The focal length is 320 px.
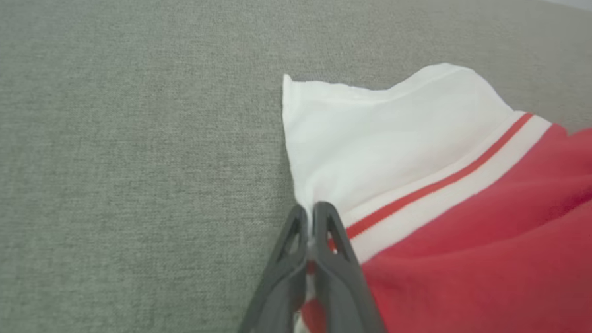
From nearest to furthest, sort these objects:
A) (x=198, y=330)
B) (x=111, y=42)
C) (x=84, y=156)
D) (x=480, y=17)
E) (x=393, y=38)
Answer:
1. (x=198, y=330)
2. (x=84, y=156)
3. (x=111, y=42)
4. (x=393, y=38)
5. (x=480, y=17)

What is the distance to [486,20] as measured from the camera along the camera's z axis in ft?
0.971

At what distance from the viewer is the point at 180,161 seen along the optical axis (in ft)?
0.489

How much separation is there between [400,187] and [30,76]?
196mm

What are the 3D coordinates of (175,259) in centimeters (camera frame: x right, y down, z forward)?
(-4.8, 3.7, 12.4)

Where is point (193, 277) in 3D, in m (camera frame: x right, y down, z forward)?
(-0.040, 0.043, 0.121)

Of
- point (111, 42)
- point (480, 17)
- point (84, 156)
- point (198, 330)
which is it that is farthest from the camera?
point (480, 17)

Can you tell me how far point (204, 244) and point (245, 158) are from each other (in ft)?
0.151

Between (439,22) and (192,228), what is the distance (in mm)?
259

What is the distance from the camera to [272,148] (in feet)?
0.525

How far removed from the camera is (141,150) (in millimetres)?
150

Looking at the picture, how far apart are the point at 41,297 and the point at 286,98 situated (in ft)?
0.462

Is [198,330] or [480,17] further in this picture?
[480,17]

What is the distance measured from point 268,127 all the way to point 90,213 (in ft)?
0.289

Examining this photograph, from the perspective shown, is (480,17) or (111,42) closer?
(111,42)

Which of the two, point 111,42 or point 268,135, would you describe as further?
point 111,42

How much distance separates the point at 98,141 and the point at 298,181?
0.094 metres

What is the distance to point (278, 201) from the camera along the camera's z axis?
0.472ft

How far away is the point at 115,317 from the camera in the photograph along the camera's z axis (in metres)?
0.110

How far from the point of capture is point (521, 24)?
30.7 centimetres

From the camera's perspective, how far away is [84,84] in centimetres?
17.0

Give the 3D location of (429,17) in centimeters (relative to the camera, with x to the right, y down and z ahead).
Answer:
(11.2, -12.5, 27.7)

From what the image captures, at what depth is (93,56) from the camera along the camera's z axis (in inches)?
7.28
